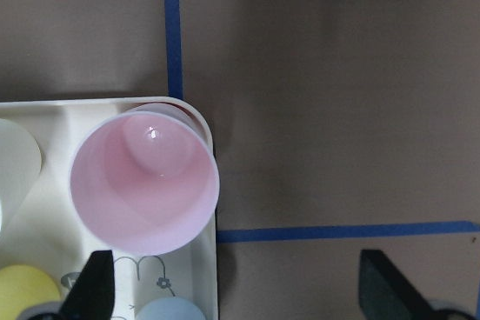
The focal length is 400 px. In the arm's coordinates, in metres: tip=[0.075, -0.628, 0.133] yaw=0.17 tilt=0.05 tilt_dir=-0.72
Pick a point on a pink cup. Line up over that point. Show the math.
Pink cup: at (143, 178)
Where the gripper would land: (221, 164)
Offset right in the picture ≈ -0.055 m
Offset up in the picture ≈ -0.007 m
Picture right, in the arm's axes = (cos(yaw), sin(yaw)) = (cos(0.17), sin(0.17)) = (0.986, 0.169)
Picture up, in the arm's axes = (-sin(yaw), cos(yaw)) = (-0.169, 0.986)
Move = offset right × picture right + offset up × picture up = -0.055 × (0.986, 0.169) + (-0.007) × (-0.169, 0.986) = (-0.053, -0.016) m
Target = tip + move = (0.075, -0.628) + (-0.053, -0.016) = (0.022, -0.644) m
Length of the move = √((-0.053)² + (-0.016)²) = 0.055 m
Already lined up (within 0.02 m)? 0.055 ≥ 0.02, so no
